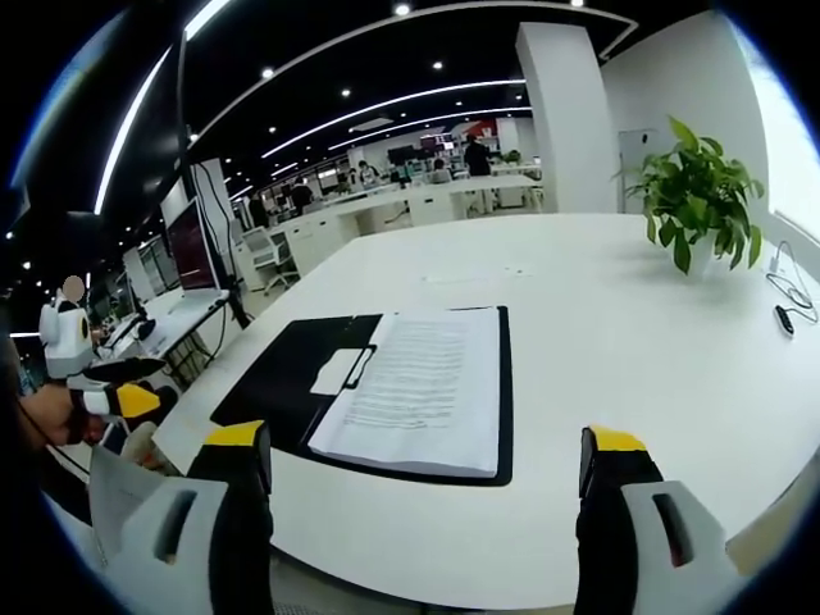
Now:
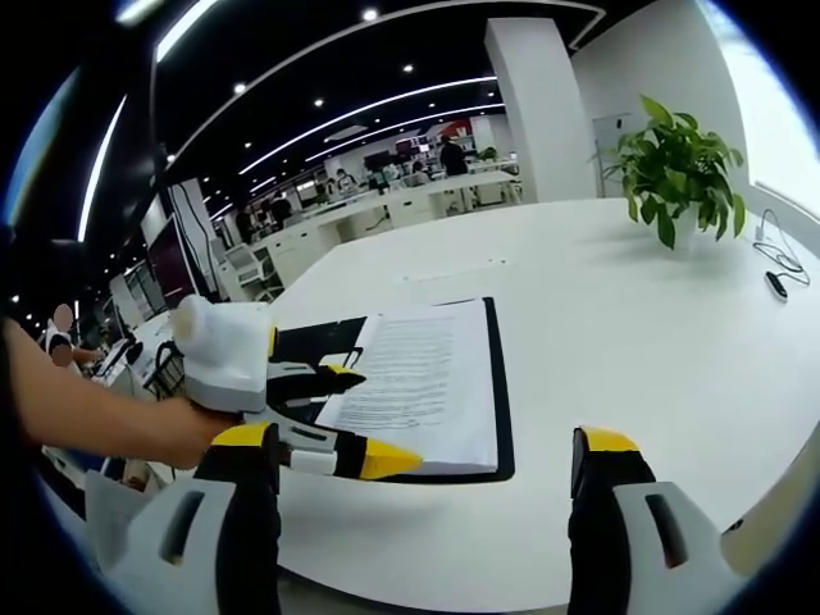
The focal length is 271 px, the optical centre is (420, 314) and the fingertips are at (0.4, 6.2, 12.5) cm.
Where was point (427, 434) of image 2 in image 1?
[433, 436]
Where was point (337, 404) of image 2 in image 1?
[348, 399]
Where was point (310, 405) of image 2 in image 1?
[321, 398]
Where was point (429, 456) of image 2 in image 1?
[433, 457]
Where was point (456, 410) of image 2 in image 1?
[463, 415]
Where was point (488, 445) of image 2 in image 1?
[490, 451]
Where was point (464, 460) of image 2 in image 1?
[466, 463]
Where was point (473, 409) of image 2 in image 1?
[479, 415]
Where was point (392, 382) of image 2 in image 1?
[403, 383]
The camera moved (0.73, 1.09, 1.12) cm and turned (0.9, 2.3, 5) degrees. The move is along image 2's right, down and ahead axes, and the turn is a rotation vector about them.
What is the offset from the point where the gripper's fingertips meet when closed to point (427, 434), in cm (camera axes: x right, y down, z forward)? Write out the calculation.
Match in image 1: (433, 436)
Lens distortion: small
Corrected for the turn = (433, 436) rotated by (-0.9, -2.3, -5) degrees = (433, 440)
Disparity in x = 433 - 427 = 6 px, too small to triangulate
Depth ~ 25.0 cm
Right of the camera ~ 0.7 cm
Down from the camera ~ 11.9 cm
Offset = (right, down, depth) - fingertips = (0.7, 11.9, 25.0) - (0.4, 6.2, 12.5) = (0.3, 5.7, 12.5) cm
Between the fingers? no
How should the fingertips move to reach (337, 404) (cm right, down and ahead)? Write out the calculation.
Match in image 1: (348, 399)
Lens distortion: small
Corrected for the turn = (348, 399) rotated by (-0.9, -2.3, -5) degrees = (344, 411)
Disparity in x = 344 - 337 = 7 px, too small to triangulate
Depth ~ 32.3 cm
Right of the camera ~ -10.6 cm
Down from the camera ~ 11.5 cm
Offset = (right, down, depth) - fingertips = (-10.6, 11.5, 32.3) - (0.4, 6.2, 12.5) = (-11.0, 5.3, 19.8) cm
Between the fingers? no
